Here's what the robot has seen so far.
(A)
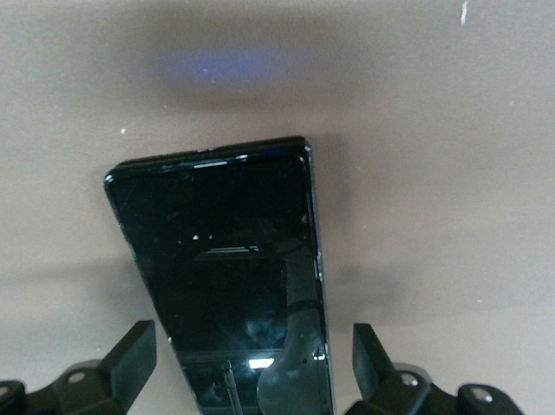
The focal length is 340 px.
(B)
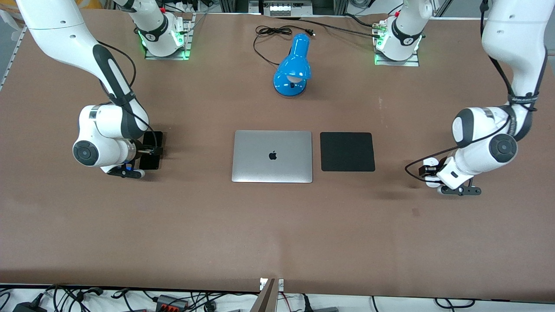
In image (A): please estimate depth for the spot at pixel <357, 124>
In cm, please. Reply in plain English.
That's 11.6 cm.
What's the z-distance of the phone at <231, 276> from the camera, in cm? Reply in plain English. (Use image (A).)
Looks like 13.3 cm.
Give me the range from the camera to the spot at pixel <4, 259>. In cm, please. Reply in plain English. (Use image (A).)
Roughly 13.8 cm from the viewpoint.
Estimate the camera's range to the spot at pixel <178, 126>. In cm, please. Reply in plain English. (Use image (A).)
That's 11.4 cm.
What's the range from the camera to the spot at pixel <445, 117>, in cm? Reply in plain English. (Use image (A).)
Estimated at 11.5 cm.
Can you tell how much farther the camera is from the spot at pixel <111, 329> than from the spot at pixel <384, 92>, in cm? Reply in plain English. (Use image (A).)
by 5.0 cm
